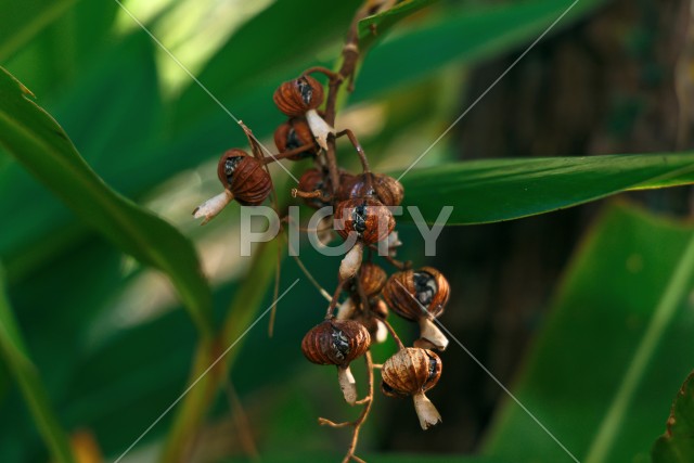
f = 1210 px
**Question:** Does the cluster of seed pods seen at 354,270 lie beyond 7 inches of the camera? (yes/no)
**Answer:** yes

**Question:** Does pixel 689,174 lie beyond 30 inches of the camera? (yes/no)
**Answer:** no

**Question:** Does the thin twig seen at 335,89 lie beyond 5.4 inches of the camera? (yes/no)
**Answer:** yes

